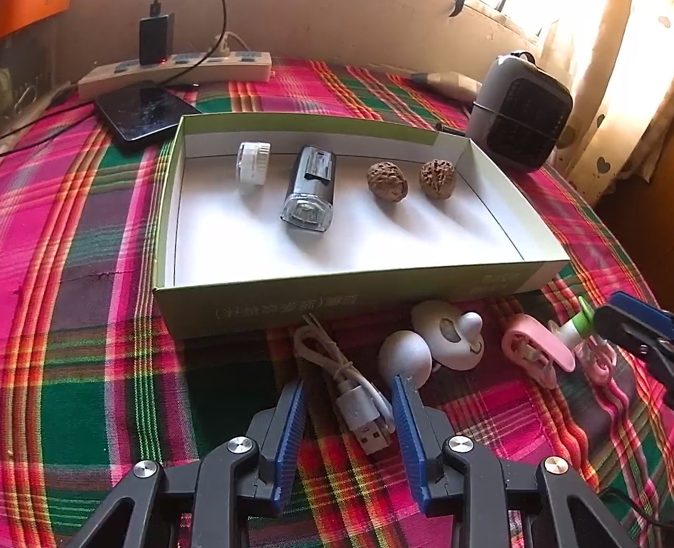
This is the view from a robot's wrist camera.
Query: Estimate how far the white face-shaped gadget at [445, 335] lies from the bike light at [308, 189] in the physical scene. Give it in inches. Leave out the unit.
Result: 4.1
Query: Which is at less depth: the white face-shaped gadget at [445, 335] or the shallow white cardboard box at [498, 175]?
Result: white face-shaped gadget
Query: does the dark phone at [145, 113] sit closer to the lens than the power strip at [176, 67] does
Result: Yes.
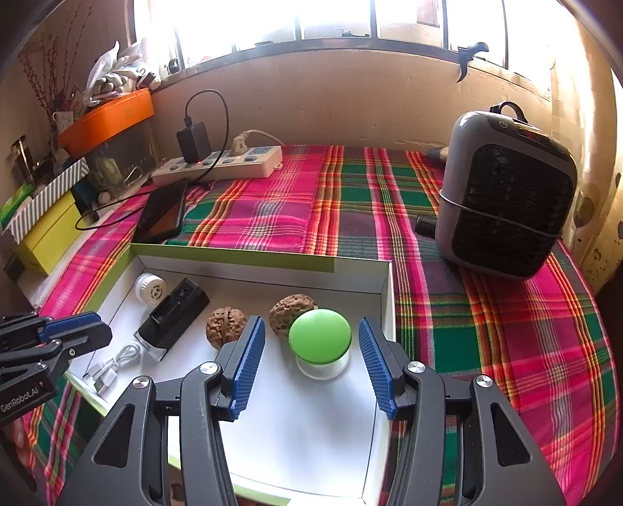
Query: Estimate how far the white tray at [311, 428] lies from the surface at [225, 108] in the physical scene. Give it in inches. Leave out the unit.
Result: 21.1
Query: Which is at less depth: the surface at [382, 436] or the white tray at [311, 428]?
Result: surface at [382, 436]
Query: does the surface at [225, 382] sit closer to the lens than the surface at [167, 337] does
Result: Yes.
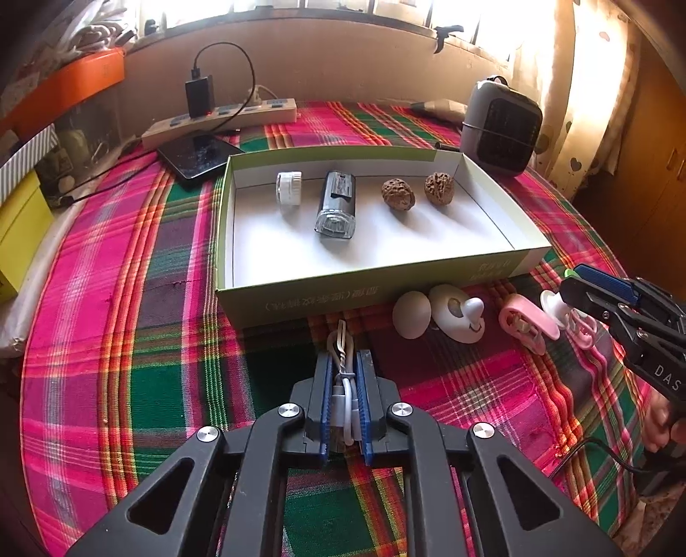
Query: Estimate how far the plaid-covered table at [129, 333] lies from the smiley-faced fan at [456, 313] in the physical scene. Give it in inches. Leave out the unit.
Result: 7.8
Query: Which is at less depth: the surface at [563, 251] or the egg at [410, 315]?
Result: egg at [410, 315]
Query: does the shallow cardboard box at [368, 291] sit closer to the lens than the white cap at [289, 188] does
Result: Yes.
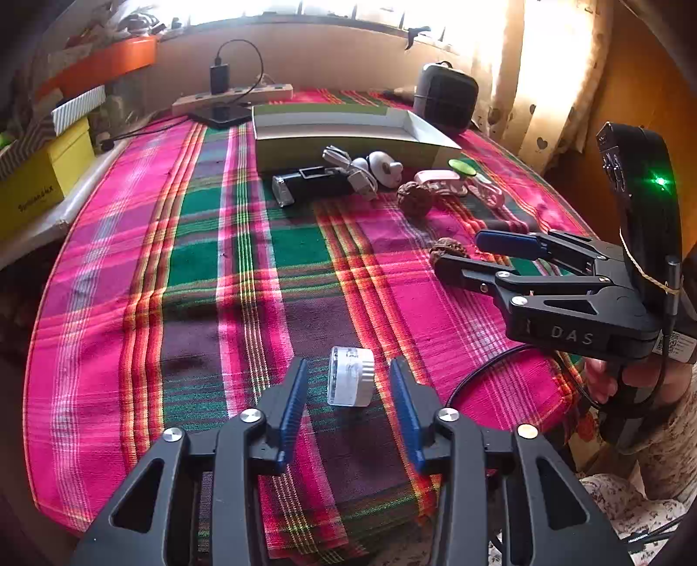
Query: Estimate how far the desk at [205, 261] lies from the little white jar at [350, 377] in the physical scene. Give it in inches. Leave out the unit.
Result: 4.9
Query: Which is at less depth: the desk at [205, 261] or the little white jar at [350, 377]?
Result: little white jar
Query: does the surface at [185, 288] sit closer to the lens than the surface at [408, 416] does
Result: No.
